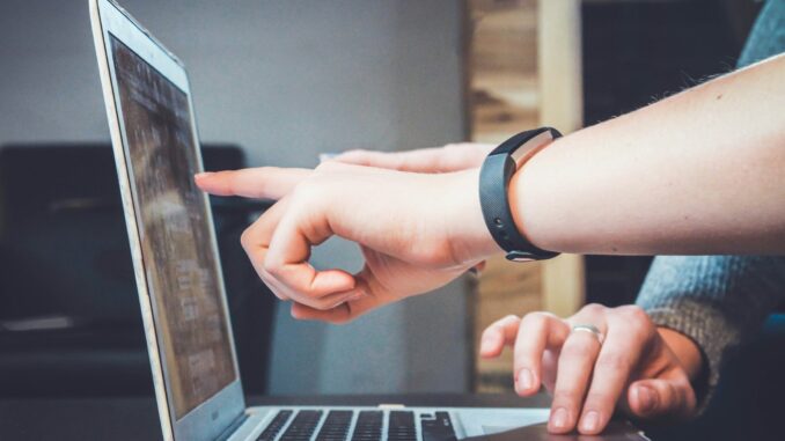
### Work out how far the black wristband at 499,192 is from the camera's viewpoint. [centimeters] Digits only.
41.9

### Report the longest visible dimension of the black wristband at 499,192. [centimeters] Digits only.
5.7

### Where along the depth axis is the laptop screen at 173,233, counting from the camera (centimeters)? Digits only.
47.9

